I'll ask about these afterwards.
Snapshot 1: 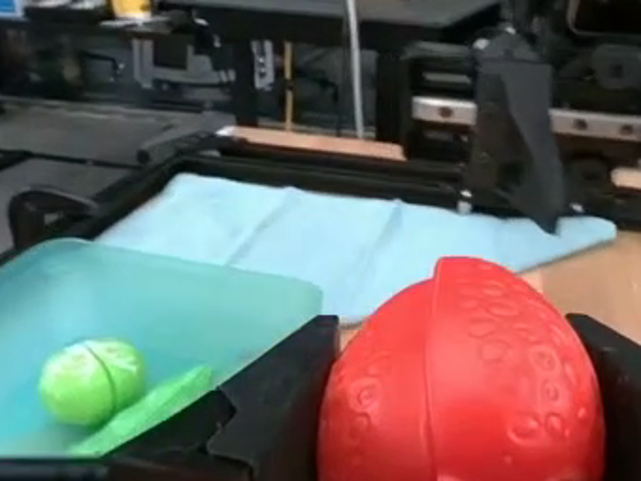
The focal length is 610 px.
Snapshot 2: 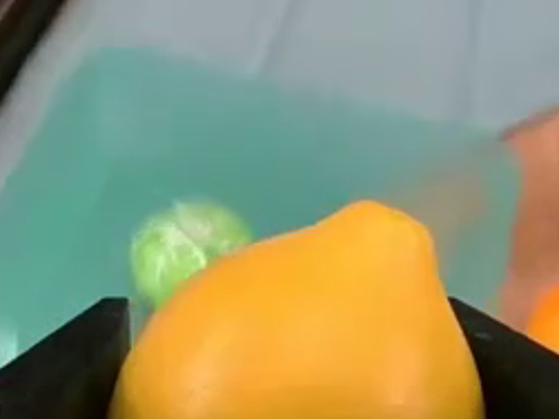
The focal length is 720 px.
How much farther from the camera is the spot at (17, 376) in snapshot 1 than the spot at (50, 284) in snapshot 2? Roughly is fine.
7 centimetres

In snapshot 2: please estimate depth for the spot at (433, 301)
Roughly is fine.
8 centimetres

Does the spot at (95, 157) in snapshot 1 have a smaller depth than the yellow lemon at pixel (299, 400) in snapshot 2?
no

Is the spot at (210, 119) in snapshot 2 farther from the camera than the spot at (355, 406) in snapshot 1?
yes

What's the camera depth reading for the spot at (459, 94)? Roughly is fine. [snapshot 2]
39 centimetres

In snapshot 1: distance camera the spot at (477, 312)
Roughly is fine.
9 centimetres

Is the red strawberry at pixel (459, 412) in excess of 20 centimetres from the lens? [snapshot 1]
no

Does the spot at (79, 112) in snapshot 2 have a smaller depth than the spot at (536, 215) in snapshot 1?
no

